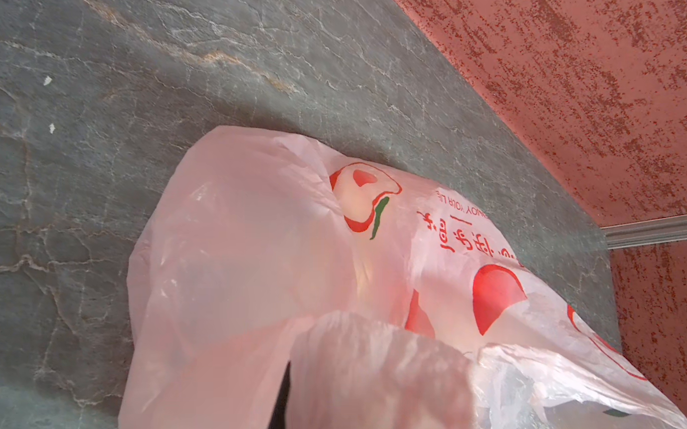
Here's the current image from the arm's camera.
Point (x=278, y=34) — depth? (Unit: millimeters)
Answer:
~309 mm
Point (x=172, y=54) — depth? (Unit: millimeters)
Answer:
~235 mm
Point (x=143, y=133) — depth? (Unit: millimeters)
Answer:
~212 mm
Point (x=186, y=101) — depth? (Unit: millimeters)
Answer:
~236 mm
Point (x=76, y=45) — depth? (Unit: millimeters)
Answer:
~194 mm
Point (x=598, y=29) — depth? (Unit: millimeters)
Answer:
~467 mm
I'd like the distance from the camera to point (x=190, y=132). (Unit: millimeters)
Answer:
~234 mm
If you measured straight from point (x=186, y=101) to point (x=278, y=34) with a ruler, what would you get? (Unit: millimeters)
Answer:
~124 mm
